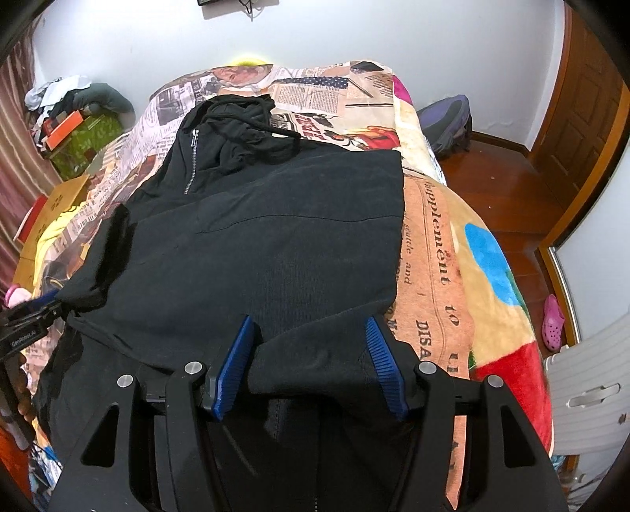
**The point at <245, 141> is how far from the camera? Tell me briefly.**
Maybe 26.6 cm.

**Of the point at <368, 292> and the point at <426, 123>, which sits deeper in the scene? Tell me briefly.**
The more distant is the point at <426, 123>.

**Depth order question: does the point at <443, 153> come after the point at <235, 112> going away from the camera? Yes or no?**
yes

**Depth-wise, which is further back, the point at <510, 263> or the point at <417, 203>? Tell me briefly.**
Farther: the point at <510, 263>

